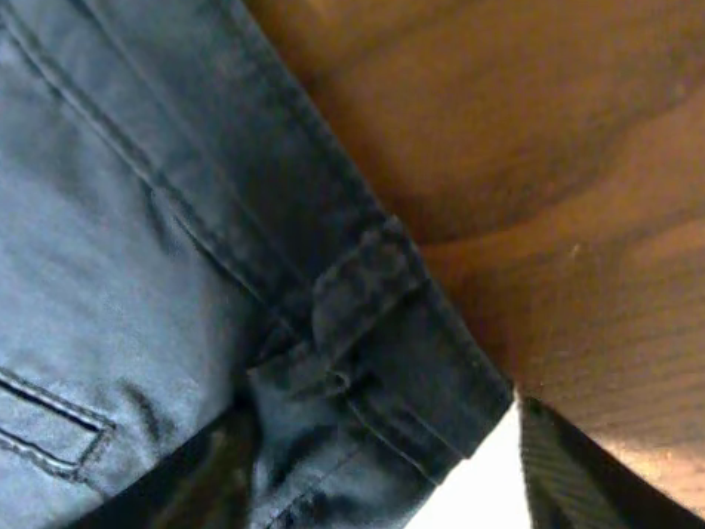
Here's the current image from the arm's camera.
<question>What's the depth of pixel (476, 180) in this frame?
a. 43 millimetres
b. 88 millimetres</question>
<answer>b.</answer>
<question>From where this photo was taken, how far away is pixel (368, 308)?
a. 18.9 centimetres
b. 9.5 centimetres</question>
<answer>b.</answer>
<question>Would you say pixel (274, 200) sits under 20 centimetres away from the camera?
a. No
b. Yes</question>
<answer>b.</answer>
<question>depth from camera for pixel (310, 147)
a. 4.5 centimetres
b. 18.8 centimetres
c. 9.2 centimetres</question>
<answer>c.</answer>
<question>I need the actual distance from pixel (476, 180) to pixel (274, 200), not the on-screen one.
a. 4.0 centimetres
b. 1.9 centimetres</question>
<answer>a.</answer>
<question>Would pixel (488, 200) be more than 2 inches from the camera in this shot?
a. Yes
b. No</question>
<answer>a.</answer>
